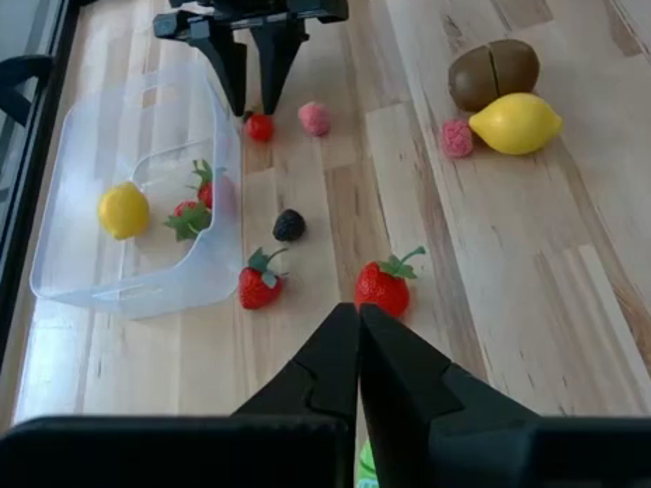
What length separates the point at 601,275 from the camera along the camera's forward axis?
0.929 feet

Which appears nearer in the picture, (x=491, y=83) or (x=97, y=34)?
(x=491, y=83)

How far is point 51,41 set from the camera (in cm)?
57.6

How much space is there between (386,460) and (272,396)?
0.030 m

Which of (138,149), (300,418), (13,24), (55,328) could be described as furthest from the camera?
(13,24)

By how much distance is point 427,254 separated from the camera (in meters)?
0.323

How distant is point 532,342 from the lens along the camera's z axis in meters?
0.278

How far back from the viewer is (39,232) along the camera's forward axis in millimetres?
451

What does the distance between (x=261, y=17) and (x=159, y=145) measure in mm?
165

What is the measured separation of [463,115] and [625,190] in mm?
127

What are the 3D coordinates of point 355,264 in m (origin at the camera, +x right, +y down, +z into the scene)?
(0.022, 0.015, 0.336)

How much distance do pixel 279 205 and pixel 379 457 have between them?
0.309 m

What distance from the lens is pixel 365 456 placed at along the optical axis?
0.276 meters

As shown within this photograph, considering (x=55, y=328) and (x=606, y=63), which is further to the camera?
(x=55, y=328)

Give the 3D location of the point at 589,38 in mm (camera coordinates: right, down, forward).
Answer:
(210, -164, 360)

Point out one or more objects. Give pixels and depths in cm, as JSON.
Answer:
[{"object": "strawberry", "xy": [194, 208], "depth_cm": 40.0}]

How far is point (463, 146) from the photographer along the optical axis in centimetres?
34.1

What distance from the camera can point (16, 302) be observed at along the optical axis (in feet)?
1.372
